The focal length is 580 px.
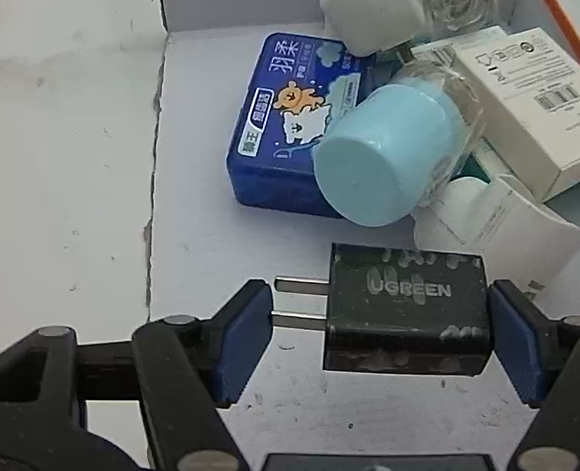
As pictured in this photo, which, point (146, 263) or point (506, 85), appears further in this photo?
point (146, 263)

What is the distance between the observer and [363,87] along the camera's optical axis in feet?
0.867

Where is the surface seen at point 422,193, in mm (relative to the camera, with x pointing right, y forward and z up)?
(48, 206, 15)

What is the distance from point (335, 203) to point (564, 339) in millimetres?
128

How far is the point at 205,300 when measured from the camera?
248 mm

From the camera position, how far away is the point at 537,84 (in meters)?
0.233

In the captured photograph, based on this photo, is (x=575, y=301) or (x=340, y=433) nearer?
(x=340, y=433)

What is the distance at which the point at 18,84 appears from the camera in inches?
12.53

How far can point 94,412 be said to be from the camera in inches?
8.81

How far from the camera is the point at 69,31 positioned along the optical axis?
1.118ft

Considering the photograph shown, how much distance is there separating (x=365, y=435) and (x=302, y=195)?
0.105 metres

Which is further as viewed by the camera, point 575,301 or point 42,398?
point 575,301

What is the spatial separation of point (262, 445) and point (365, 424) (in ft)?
0.134

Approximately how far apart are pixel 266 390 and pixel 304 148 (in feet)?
0.337

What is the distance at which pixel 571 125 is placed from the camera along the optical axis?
22.1 cm

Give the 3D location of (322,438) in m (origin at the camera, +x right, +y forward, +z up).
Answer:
(0.011, 0.217, -0.080)

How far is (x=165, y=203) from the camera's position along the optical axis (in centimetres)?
27.3

